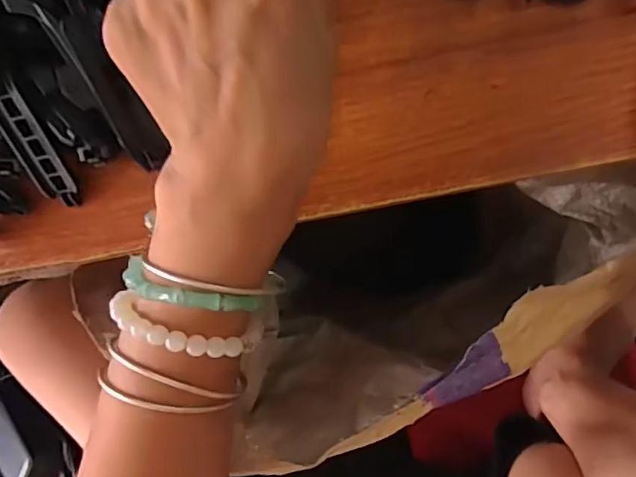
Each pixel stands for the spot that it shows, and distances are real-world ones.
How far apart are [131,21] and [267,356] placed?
261mm

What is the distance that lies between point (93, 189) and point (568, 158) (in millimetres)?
227

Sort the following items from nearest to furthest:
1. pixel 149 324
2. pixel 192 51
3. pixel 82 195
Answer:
pixel 192 51 → pixel 149 324 → pixel 82 195

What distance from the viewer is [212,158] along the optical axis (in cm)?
19.5

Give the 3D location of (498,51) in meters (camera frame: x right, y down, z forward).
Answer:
(0.083, -0.086, 0.232)

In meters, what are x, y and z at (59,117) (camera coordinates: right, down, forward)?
(-0.111, -0.053, 0.256)

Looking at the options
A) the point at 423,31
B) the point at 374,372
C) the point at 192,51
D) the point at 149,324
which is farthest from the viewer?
the point at 374,372

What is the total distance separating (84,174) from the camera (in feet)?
0.897

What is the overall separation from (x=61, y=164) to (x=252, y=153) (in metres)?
0.122

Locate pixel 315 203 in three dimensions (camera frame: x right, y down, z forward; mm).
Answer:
(1, -17, 258)

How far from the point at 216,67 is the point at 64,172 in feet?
0.412

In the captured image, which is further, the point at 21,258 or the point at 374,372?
the point at 374,372

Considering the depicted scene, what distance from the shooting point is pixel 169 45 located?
7.20 inches

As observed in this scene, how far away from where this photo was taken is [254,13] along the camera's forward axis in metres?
0.171

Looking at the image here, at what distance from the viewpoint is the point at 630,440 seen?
0.238 metres

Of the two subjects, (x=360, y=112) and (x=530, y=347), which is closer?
(x=360, y=112)

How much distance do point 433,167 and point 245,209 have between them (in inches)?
3.76

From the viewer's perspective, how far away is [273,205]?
20.2 centimetres

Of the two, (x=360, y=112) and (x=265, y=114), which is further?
(x=360, y=112)

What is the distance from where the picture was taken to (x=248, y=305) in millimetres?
212

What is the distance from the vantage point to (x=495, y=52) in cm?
23.2

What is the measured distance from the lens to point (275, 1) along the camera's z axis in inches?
6.76

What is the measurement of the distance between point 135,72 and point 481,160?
0.147 metres
